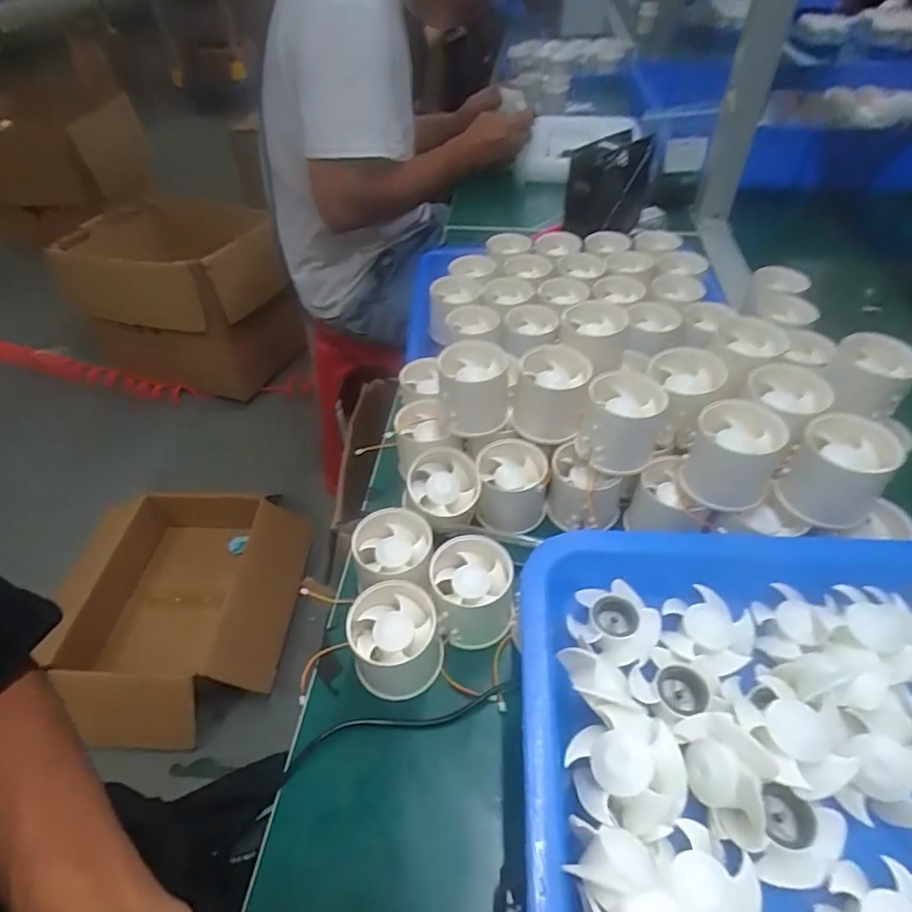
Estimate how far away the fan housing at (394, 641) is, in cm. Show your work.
Edges: (394, 580), (394, 701)
Real size ≈ 7.3 cm
Size in the image = 701 - 580 = 121 px
Focal length ≈ 560 px
Distance from the camera = focal length × real size / size in the image = 560 × 7.3 / 121 = 33.8 cm
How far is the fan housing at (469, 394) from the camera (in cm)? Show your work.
Edges: (473, 340), (473, 437)
Real size ≈ 7.4 cm
Size in the image = 437 - 340 = 97 px
Distance from the camera = focal length × real size / size in the image = 560 × 7.4 / 97 = 42.7 cm
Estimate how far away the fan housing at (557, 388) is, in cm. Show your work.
Edges: (552, 344), (552, 445)
Real size ≈ 7.5 cm
Size in the image = 445 - 344 = 101 px
Distance from the camera = focal length × real size / size in the image = 560 × 7.5 / 101 = 41.6 cm
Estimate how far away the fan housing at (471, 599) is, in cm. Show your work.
Edges: (471, 534), (471, 650)
Real size ≈ 7.5 cm
Size in the image = 650 - 534 = 116 px
Distance from the camera = focal length × real size / size in the image = 560 × 7.5 / 116 = 36.2 cm
